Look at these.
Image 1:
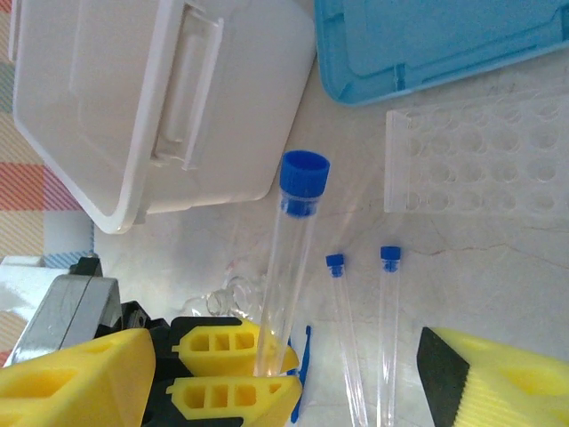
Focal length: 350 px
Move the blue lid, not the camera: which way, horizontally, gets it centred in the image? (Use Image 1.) Left
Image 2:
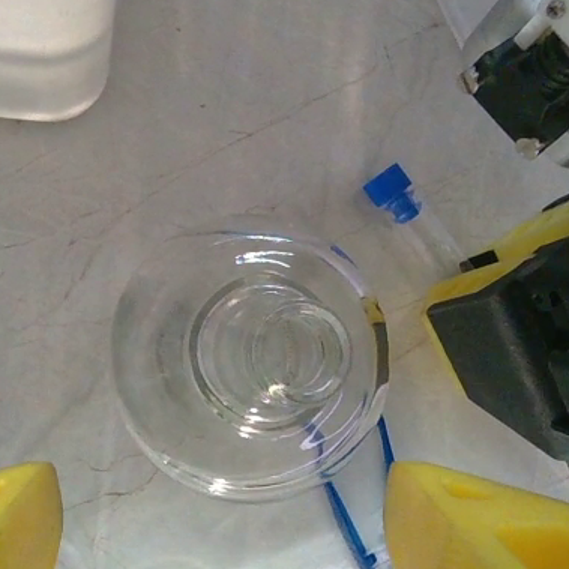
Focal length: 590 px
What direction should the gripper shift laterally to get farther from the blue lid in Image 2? Left
